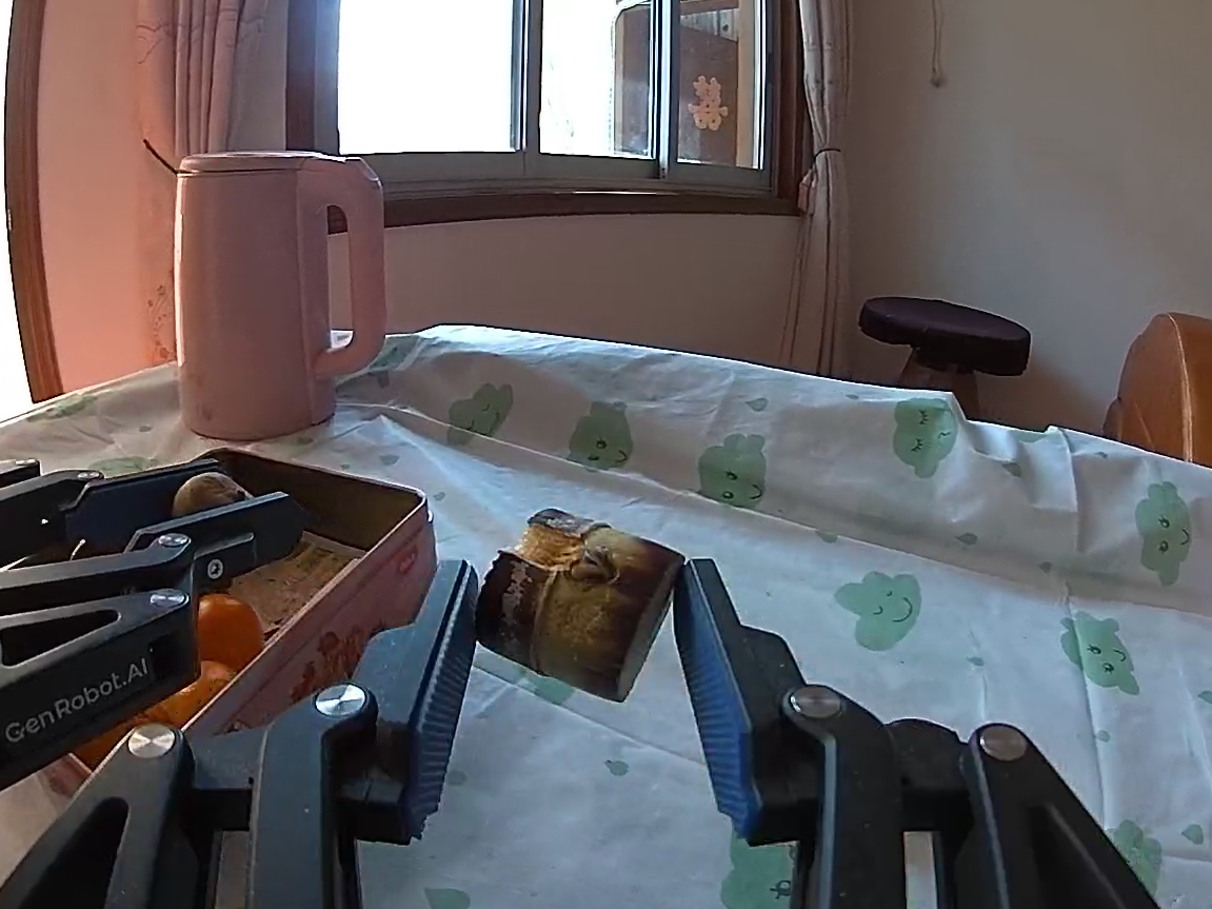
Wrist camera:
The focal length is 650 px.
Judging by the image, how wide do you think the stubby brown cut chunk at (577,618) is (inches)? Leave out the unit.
1.2
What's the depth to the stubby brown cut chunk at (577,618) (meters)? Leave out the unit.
0.107
